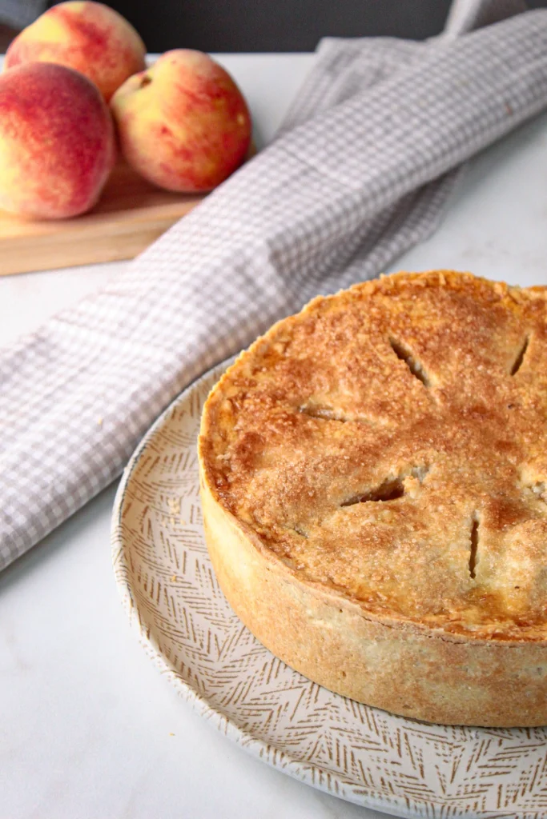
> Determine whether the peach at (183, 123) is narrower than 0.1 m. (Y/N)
Y
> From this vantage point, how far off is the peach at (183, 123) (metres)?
0.711 m
